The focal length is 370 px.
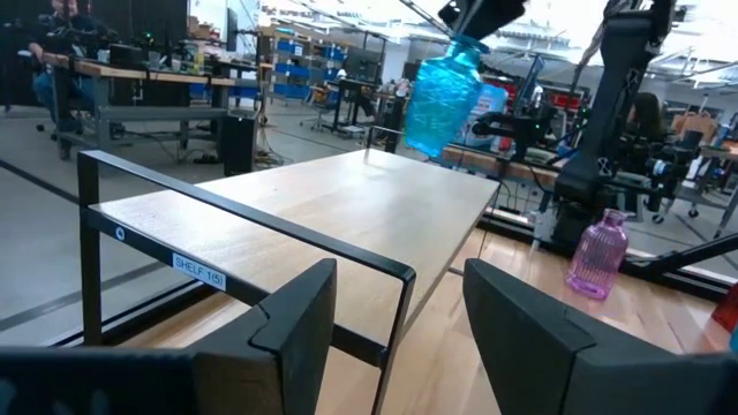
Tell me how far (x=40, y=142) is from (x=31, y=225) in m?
1.947

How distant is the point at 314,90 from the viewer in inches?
202.38

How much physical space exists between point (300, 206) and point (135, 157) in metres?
3.750

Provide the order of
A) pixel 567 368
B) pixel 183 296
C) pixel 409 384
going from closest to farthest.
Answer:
1. pixel 567 368
2. pixel 409 384
3. pixel 183 296

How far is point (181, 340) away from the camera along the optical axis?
12.96 inches

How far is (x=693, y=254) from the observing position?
620 mm

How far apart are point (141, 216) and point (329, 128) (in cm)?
562.7

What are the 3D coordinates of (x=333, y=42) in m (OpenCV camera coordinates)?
(-0.490, -2.198, 4.844)

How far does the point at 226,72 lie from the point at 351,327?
3.992 meters

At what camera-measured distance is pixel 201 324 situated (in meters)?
0.354

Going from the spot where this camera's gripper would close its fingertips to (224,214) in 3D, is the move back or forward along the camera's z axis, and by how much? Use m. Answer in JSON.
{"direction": "forward", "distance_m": 0.127}

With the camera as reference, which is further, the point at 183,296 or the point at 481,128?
the point at 481,128

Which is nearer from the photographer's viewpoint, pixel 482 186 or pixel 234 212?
pixel 234 212

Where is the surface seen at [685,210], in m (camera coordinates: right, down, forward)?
(4.295, -0.009, 5.054)

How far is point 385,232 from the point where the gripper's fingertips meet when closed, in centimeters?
14.9

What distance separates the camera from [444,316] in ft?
1.436

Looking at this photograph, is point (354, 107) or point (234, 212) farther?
point (354, 107)

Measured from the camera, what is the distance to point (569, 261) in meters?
0.675

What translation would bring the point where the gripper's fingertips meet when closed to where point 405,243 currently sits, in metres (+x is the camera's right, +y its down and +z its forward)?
(0.012, 0.002, 0.136)

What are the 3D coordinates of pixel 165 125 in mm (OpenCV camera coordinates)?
(-2107, -880, 3797)

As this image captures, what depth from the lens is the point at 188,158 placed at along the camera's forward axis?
3615mm

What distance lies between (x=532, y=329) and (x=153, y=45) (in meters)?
4.247

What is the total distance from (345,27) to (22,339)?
444.7cm

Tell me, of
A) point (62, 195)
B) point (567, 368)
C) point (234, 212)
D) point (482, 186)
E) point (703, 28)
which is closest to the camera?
point (567, 368)

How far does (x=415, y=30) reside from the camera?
14.932ft

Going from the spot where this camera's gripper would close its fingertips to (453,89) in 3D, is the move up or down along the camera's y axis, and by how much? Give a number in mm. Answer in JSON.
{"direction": "up", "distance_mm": 142}

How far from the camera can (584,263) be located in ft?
1.817
